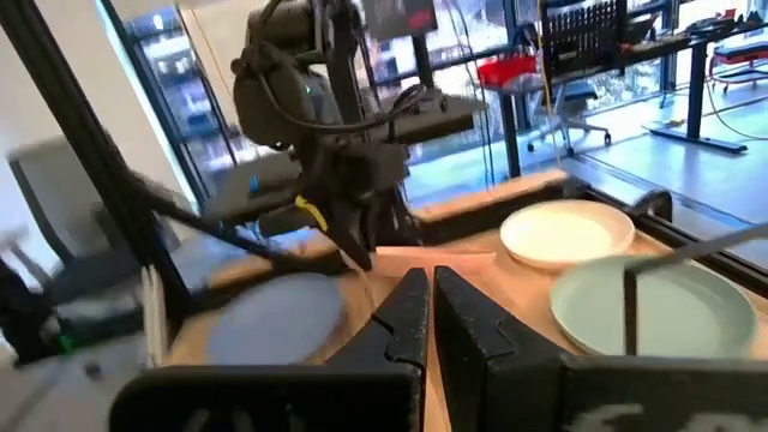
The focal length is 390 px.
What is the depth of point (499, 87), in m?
2.534
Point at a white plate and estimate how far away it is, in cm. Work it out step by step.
Position in the image: (564, 233)
Opposite edges: (506, 246), (627, 217)
Size in the image = sqrt((627 - 506)^2 + (246 - 217)^2) = 124 px
Real size ≈ 18.6 cm
Distance = focal length * real size / size in the image = 390 * 18.6 / 124 = 58.5 cm
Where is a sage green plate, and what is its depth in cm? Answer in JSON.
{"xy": [697, 317], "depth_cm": 41.0}
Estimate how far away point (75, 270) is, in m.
1.917
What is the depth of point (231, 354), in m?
0.511
